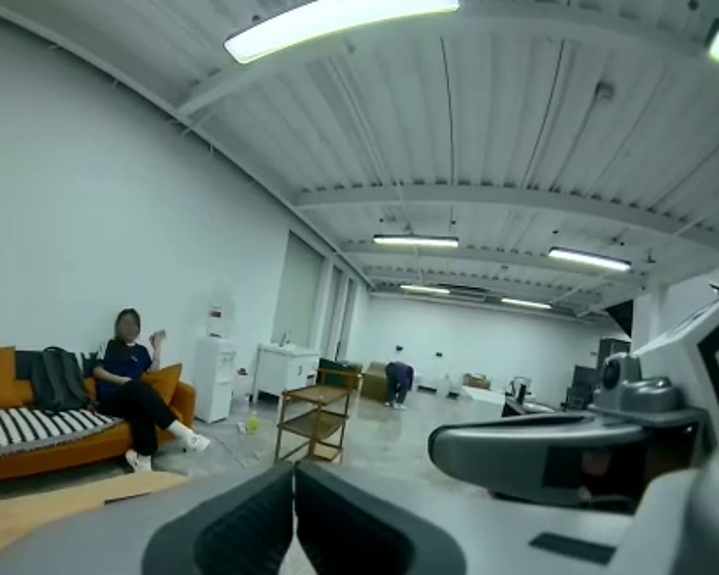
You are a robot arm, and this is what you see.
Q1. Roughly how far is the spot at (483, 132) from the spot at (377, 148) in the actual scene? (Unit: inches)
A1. 37.3 in

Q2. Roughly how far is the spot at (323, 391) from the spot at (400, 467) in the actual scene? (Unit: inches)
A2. 46.4 in

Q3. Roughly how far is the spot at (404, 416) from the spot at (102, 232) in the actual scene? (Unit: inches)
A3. 171.2 in

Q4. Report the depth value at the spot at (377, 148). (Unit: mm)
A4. 2541 mm

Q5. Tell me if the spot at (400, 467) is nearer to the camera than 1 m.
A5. no

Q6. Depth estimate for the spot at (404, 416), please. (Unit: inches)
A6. 152.8 in

